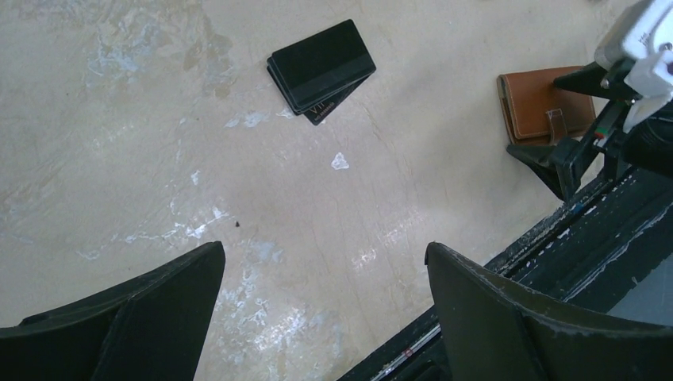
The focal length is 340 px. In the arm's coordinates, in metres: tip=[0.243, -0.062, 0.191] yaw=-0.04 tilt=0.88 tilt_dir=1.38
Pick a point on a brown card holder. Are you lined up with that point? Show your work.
Brown card holder: at (550, 113)
Going straight down, the gripper lands at: (297, 223)
Gap right in the picture ~ 0.266 m
Gap up in the picture ~ 0.119 m
Picture right, in the arm's axes = (cos(yaw), sin(yaw)) = (cos(-0.04), sin(-0.04)) = (0.999, -0.040)
Picture up, in the arm's axes = (-sin(yaw), cos(yaw)) = (0.040, 0.999)
Move = gap right * picture right + gap up * picture up = 0.266 * (0.999, -0.040) + 0.119 * (0.040, 0.999) = (0.270, 0.108) m
New position = tip + move = (0.243, -0.062) + (0.270, 0.108) = (0.513, 0.046) m
Length of the move = sqrt(0.270**2 + 0.108**2) = 0.291 m
Lined up (within 0.02 m)? 0.291 >= 0.02, so no
